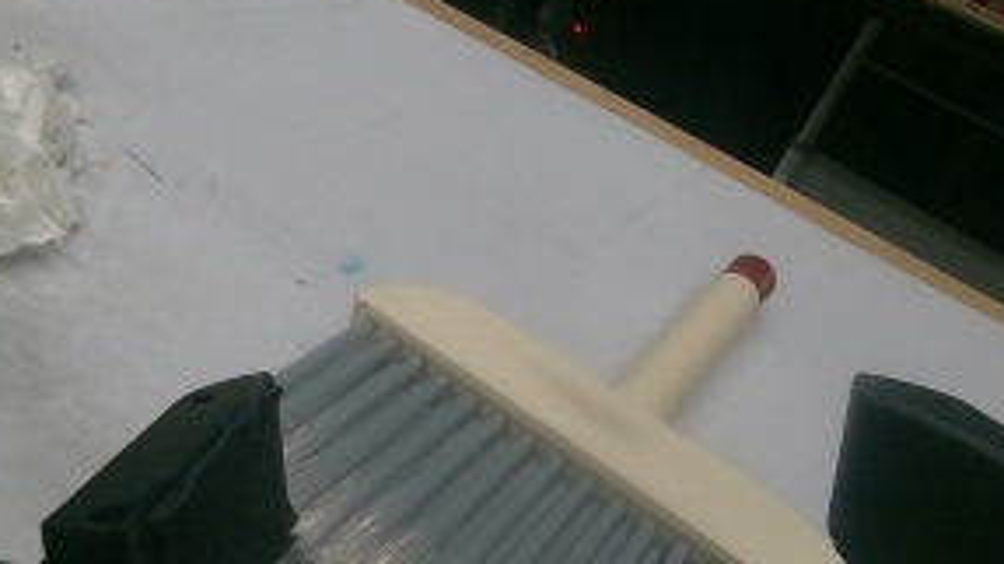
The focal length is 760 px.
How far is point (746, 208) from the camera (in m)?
0.422
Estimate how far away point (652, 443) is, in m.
0.209
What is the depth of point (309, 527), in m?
0.172
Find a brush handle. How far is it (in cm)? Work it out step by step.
Location: (708, 327)
Opposite edges: (679, 316), (722, 352)
Span in pixels = sqrt((722 - 679)**2 + (352 - 316)**2) = 56 px
Physical span ~ 2.1 cm
Depth = focal length * physical span / span in pixels = 760 * 2.1 / 56 = 28.5 cm
